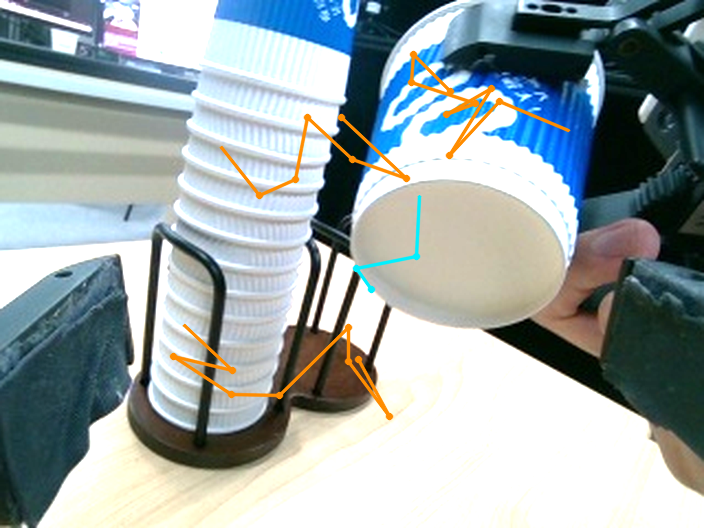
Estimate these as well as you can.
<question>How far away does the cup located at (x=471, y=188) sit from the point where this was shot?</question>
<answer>approx. 0.111 metres</answer>
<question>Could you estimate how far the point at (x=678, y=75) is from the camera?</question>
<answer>approx. 0.132 metres</answer>
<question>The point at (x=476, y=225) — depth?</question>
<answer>approx. 0.117 metres</answer>
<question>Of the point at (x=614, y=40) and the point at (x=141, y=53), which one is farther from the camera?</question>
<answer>the point at (x=141, y=53)</answer>
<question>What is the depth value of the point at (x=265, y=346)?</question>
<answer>approx. 0.277 metres</answer>
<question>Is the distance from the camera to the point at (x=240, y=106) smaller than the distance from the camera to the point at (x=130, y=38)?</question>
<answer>yes</answer>
